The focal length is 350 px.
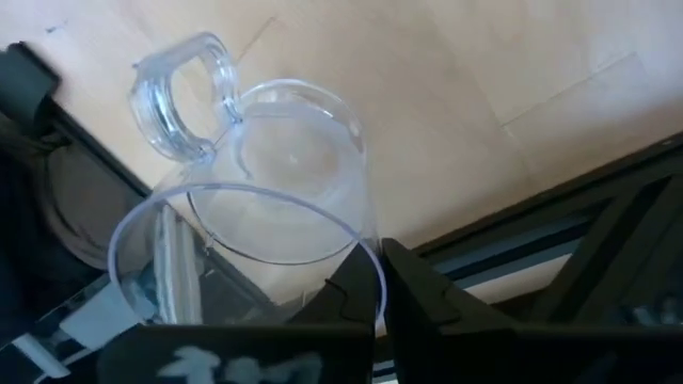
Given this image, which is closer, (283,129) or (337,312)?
(337,312)

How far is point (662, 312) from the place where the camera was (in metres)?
0.094

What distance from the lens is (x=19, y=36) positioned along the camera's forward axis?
18.4cm

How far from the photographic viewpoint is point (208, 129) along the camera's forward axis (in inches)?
7.17

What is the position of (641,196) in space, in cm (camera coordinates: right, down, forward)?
(10.6, 0.1, 12.0)

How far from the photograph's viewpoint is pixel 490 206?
16.1cm

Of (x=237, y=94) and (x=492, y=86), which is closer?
(x=492, y=86)

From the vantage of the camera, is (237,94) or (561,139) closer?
(561,139)

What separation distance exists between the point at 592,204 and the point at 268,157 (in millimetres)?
134

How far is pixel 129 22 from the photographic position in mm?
160

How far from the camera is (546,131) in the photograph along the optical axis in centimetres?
13.4

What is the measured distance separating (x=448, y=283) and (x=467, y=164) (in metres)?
0.092

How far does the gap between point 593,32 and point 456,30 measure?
0.044 metres

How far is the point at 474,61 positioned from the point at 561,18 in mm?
29

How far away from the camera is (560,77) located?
12.2 cm

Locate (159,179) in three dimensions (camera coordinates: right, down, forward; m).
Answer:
(-0.117, -0.008, 0.218)

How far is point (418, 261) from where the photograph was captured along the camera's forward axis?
3.38 inches
